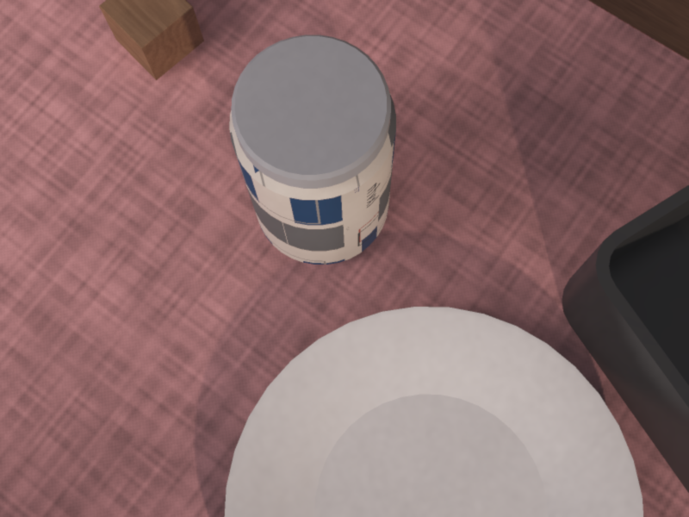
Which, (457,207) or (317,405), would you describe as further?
(457,207)

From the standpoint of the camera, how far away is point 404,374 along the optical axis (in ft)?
1.719

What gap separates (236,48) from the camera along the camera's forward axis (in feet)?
1.956

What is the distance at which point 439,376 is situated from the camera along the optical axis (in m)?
0.524

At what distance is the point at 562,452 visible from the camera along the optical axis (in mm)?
508

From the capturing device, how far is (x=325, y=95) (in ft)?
1.404

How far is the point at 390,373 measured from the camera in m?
0.523

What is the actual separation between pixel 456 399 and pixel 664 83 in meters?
0.256

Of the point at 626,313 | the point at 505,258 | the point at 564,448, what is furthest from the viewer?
the point at 505,258

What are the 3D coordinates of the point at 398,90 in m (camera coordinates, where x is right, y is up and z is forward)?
(0.036, 0.112, 0.586)

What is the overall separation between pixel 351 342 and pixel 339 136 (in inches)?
5.76

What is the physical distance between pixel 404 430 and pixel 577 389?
104 millimetres

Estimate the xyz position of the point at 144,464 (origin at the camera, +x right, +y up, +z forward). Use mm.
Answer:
(-119, -122, 520)

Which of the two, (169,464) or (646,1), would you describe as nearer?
(169,464)

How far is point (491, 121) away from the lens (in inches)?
22.76

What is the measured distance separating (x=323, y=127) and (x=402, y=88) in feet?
0.581

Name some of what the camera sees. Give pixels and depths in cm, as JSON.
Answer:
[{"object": "jar", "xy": [315, 146], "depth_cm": 42.0}]

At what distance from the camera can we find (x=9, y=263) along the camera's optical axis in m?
0.556
